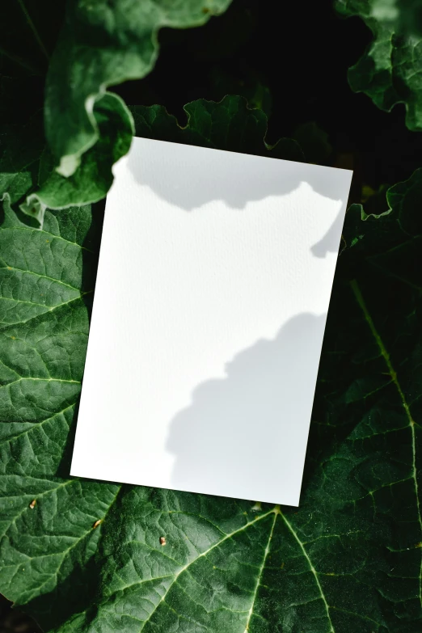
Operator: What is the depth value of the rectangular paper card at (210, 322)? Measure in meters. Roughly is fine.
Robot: Approx. 0.47 meters
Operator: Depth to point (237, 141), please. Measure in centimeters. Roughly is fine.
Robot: Approx. 45 centimeters
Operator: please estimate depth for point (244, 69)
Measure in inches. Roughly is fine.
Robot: Approx. 20 inches
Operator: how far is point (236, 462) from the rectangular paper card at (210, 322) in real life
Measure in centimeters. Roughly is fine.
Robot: Approx. 8 centimeters
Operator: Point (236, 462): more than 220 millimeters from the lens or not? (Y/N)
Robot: Y
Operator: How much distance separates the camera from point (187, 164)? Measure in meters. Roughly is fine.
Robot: Approx. 0.46 meters
